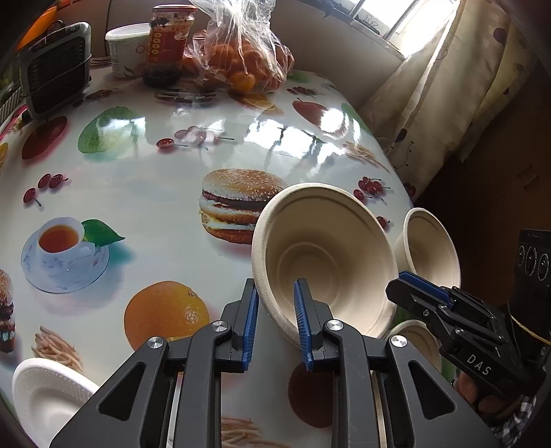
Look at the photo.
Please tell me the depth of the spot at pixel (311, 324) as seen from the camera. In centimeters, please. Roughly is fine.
Approx. 8 centimeters.

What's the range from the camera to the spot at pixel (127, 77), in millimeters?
Approx. 215 millimeters.

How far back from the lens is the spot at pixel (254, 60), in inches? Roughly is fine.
Approx. 10 inches.

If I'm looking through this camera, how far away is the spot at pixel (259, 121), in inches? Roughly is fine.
Approx. 10 inches.

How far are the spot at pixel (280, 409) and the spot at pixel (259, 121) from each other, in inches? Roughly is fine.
Approx. 13 inches.

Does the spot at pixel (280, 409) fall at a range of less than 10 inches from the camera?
Yes.

